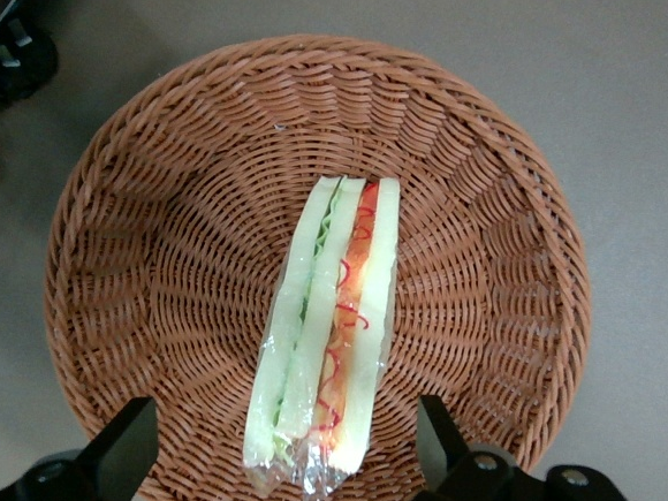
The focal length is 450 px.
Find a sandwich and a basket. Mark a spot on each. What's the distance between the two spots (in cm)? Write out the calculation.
Sandwich: at (332, 314), depth ≈ 19.5 cm
Basket: at (150, 210), depth ≈ 26.6 cm
Difference across the image ≈ 12.4 cm
Depth difference = 26.6 - 19.5 = 7.1 cm
Distance = √(difference across the image² + depth difference²) = √(12.4² + 7.1²) = 14.3 cm
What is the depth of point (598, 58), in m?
0.25
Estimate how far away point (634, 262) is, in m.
0.27
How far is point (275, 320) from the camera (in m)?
0.19
